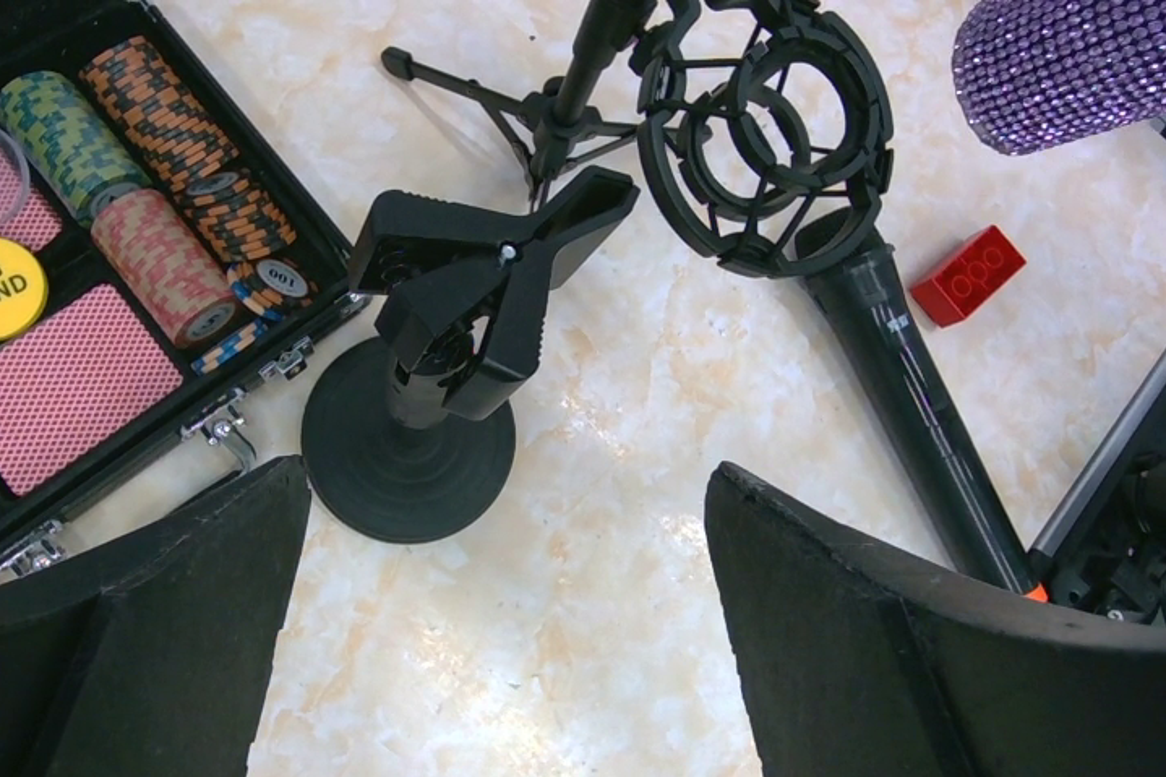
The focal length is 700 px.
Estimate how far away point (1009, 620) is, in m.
0.069
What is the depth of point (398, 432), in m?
0.350
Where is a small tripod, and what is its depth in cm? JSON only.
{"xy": [557, 114], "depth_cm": 33.5}
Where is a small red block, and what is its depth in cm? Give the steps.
Location: (954, 291)
Endpoints: (950, 256), (986, 298)
Apparent size = √((986 - 950)² + (298 - 256)²) = 55 px
True size ≈ 3.4 cm
Distance from the camera = focal length × true size / apparent size = 700 × 3.4 / 55 = 43.3 cm
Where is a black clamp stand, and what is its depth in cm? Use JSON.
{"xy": [365, 446], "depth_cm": 35.0}
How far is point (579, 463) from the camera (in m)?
0.382
